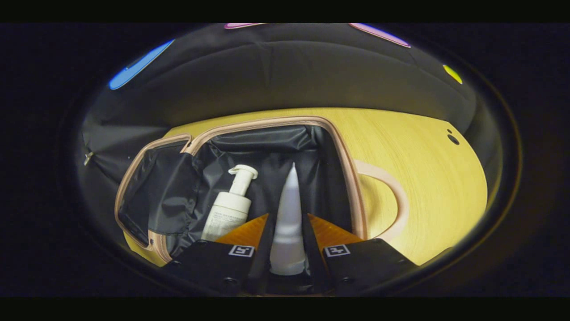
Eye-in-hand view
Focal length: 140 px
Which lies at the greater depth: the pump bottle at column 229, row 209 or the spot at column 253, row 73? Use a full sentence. Of the pump bottle at column 229, row 209 and the spot at column 253, row 73, the more remote from the camera is the spot at column 253, row 73.
